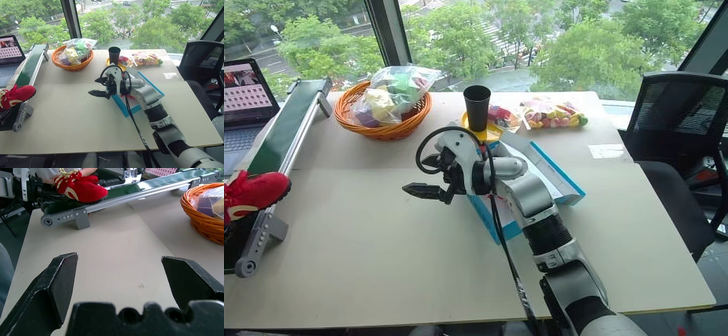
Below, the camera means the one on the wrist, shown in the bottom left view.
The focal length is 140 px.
**From the camera's viewpoint, is the shoe at (82, 187) closer in than the spot at (127, 204)?
a) No b) Yes**
b

**From the camera's viewpoint, is the spot at (41, 276) closer in than the spot at (79, 220)?
a) No b) Yes**
b

**From the camera's viewpoint, is the spot at (209, 208) closer in than the spot at (178, 176)?
a) Yes b) No**
a

**From the camera's viewpoint, is the spot at (195, 226) closer in than the spot at (212, 282)?
a) Yes b) No**
b

**How far apart are the shoe at (82, 187) and the spot at (79, 220) in real space, point to point?
a) 9 cm b) 15 cm**
a

**How far is it from the spot at (212, 282) over to the spot at (209, 208)?
a) 69 cm b) 35 cm**
b

